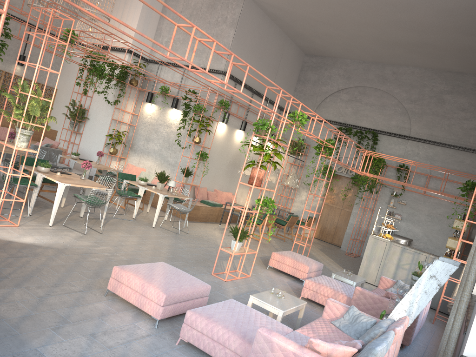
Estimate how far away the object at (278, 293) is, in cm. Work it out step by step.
Edges: (270, 292), (285, 296)
True size ≈ 21.1 cm
Size in the image = sqrt((285 - 270)^2 + (296 - 292)^2) = 16 px
Focal length ≈ 410 px
Distance from the camera = focal length * true size / size in the image = 410 * 21.1 / 16 = 540.7 cm
